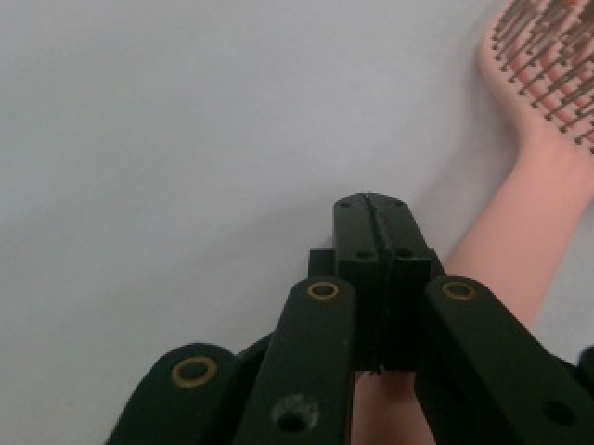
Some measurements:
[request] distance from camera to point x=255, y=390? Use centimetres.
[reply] 5.2 cm
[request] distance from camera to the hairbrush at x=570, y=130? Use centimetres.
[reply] 11.3 cm
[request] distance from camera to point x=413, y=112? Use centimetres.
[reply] 14.7 cm
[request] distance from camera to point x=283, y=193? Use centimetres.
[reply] 13.8 cm
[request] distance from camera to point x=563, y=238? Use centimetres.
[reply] 10.6 cm
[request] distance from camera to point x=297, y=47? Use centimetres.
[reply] 15.0 cm
